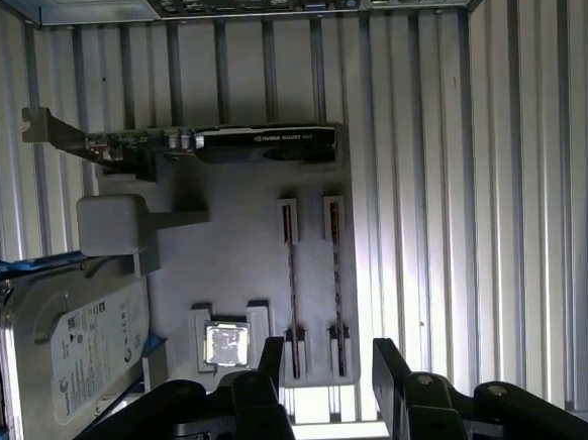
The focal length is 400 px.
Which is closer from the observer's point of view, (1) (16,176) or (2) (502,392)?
(2) (502,392)

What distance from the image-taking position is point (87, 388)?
0.24 m

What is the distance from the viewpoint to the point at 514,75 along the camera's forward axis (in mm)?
317

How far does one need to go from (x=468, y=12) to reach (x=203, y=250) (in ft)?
0.94

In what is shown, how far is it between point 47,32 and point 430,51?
1.018ft

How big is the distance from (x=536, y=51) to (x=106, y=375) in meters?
0.40

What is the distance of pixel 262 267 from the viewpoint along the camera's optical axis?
32.6 centimetres

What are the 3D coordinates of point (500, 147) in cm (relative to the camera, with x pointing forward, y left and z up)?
(32.0, -16.8, 5.9)

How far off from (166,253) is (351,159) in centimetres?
16.9

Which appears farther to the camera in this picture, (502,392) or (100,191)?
(100,191)

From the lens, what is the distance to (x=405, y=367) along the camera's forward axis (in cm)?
12.5

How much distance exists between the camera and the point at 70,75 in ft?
1.08

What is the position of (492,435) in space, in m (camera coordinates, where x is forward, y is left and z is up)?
(0.098, -0.050, -0.055)

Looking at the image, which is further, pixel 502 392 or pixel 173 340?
pixel 173 340

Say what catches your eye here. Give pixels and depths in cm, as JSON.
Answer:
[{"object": "grey parts holder", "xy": [241, 253], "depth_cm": 32.6}, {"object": "ram", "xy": [333, 284], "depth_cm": 32.7}, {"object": "green expansion card", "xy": [221, 142], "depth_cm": 24.9}, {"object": "silver hard drive", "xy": [70, 354], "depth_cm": 22.7}]

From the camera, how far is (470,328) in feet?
1.08

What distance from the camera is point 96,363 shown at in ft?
0.82

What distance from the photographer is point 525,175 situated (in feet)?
1.05
